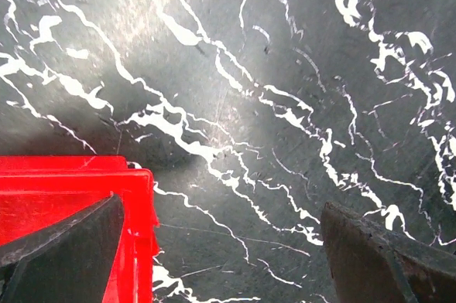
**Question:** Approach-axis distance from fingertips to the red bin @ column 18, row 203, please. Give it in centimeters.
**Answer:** ~2.7 centimeters

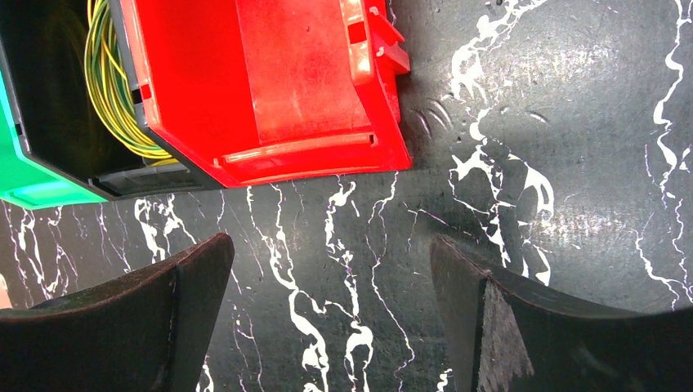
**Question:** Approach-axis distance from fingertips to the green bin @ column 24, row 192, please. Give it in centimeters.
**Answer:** ~11.8 centimeters

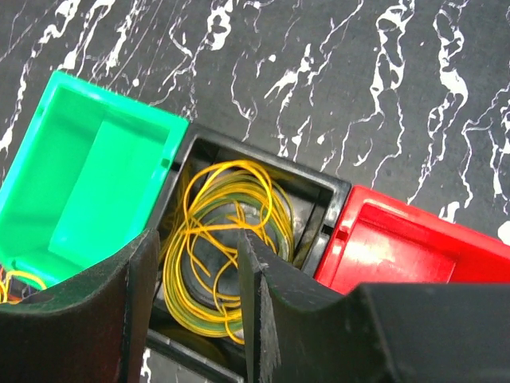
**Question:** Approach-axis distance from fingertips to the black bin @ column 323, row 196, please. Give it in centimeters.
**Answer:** ~7.5 centimeters

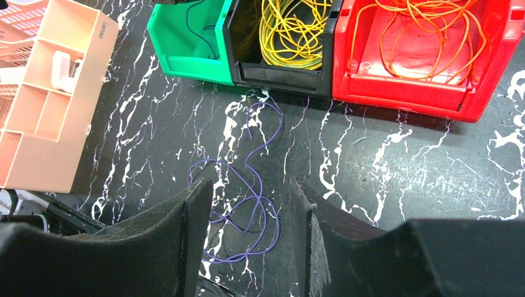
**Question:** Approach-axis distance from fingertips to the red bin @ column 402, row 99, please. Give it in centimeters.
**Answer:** ~9.8 centimeters

